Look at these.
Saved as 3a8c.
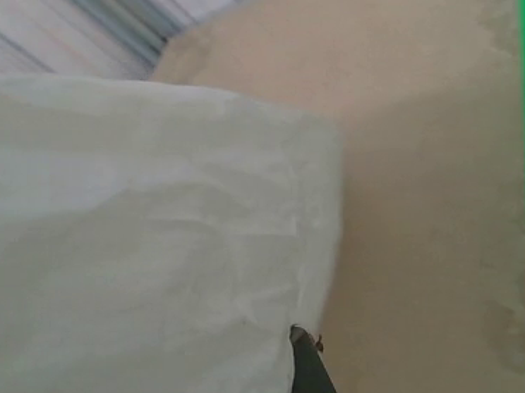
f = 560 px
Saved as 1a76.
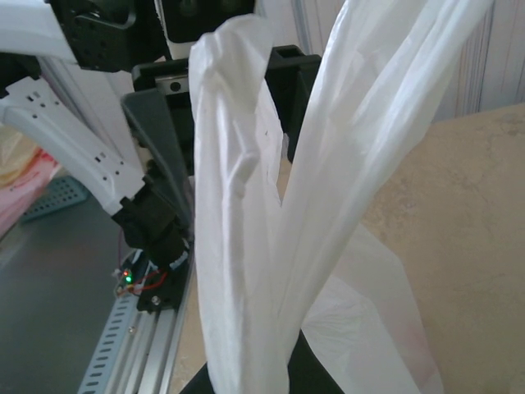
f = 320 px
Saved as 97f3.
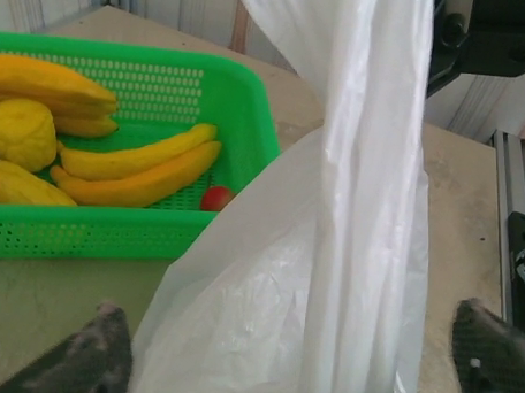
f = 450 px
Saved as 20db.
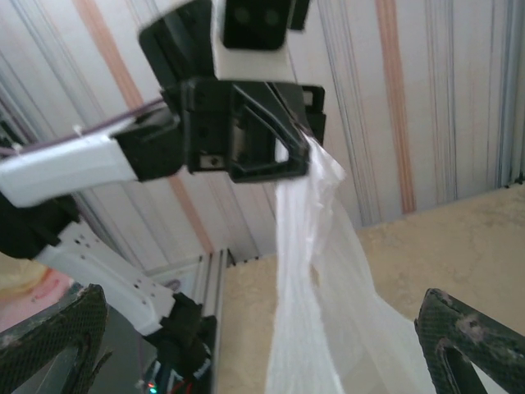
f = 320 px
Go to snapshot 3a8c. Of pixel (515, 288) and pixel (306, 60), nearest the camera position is pixel (515, 288).
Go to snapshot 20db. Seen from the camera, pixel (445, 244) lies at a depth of 63.6 cm.
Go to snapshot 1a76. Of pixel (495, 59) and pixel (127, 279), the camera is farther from pixel (495, 59).
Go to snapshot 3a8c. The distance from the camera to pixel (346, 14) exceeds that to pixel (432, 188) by 16.0 cm.
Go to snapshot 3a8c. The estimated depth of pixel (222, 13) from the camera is 70.6 cm.
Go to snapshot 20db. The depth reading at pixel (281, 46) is 20.5 cm.
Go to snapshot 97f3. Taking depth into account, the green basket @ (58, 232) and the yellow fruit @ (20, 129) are 13.4 cm apart.
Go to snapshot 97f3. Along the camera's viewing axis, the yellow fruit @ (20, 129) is 43.2 cm out.
